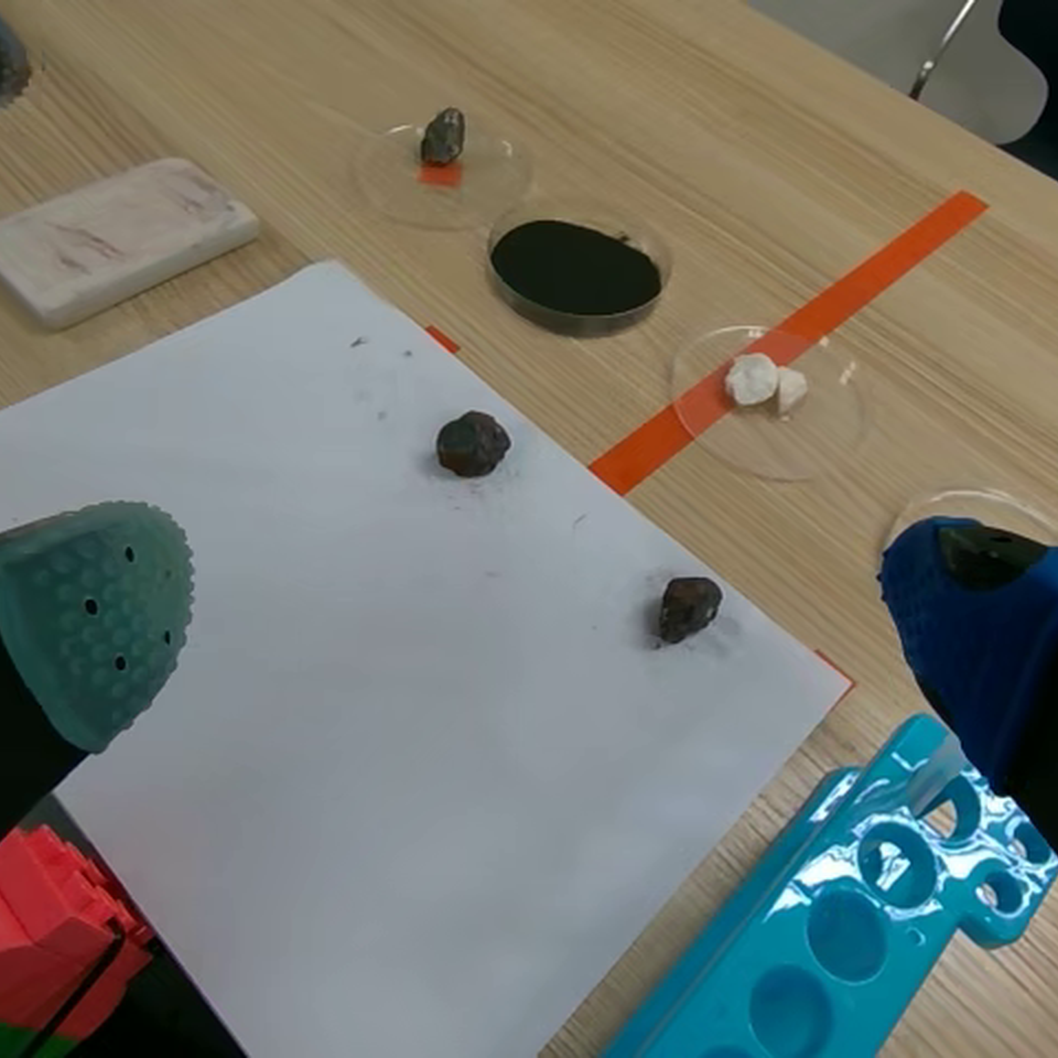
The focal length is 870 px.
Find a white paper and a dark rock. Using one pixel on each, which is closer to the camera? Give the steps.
White paper: pixel (422, 776), depth: about 27.9 cm
Dark rock: pixel (470, 446), depth: about 33.5 cm
Depths: 27.9 < 33.5
Closer: white paper
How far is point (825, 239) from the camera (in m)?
0.467
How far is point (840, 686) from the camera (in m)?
0.318
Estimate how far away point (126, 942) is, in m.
0.237
